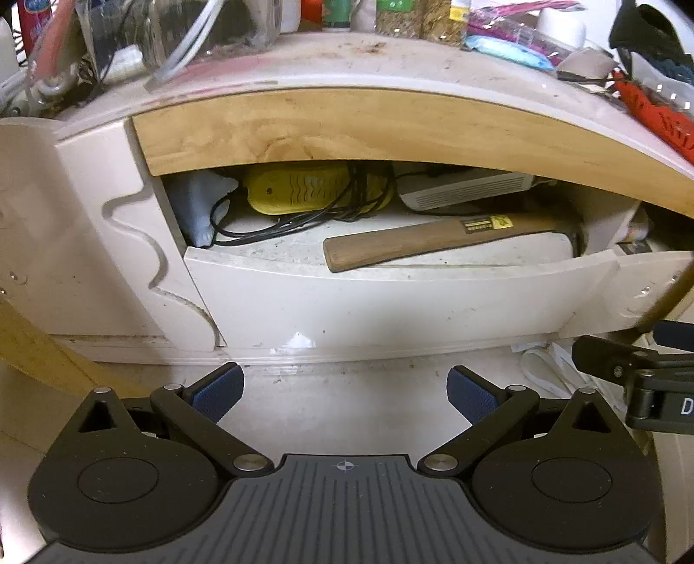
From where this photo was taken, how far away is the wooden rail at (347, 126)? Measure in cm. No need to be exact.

17 cm.

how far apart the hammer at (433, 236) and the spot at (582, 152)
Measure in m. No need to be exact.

0.16 m.

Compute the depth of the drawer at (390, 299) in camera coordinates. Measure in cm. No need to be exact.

30 cm.

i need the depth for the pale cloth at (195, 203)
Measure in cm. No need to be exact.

27 cm.

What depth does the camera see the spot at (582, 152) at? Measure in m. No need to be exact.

0.17 m.

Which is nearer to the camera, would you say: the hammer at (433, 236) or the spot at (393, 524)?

The spot at (393, 524).

